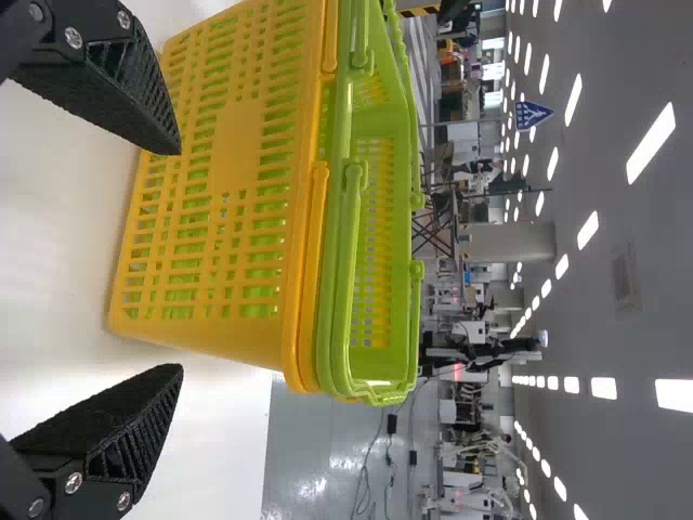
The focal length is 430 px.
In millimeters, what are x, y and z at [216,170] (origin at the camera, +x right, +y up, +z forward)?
(-102, 66, 322)

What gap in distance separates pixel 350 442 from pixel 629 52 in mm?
4955

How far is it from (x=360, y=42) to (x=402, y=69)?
208mm

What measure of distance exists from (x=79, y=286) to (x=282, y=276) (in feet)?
0.55

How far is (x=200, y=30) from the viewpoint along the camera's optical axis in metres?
0.38

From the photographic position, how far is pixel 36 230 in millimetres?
285

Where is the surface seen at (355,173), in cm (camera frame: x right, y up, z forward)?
(0.3, 5.2, 26.3)

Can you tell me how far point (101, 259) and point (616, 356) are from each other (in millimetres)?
6182

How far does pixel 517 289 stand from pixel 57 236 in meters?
8.97

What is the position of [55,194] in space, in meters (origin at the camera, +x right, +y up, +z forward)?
(-0.209, 0.045, 0.299)

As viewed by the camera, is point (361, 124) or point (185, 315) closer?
point (185, 315)

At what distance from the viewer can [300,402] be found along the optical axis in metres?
2.42

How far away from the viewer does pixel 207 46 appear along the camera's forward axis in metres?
0.37

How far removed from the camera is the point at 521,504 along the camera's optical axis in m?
8.16

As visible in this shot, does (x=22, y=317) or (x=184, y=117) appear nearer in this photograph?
(x=22, y=317)

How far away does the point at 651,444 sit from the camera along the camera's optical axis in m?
4.42

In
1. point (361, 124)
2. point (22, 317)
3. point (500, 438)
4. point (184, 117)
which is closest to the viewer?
point (22, 317)

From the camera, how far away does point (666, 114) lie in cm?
388.4

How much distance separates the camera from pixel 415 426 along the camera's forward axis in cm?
609.9

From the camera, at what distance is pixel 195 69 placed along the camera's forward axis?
0.37m

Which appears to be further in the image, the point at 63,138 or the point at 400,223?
the point at 400,223

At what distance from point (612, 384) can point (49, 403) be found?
641.9 centimetres

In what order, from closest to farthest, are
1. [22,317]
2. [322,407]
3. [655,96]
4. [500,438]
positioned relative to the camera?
1. [22,317]
2. [322,407]
3. [655,96]
4. [500,438]
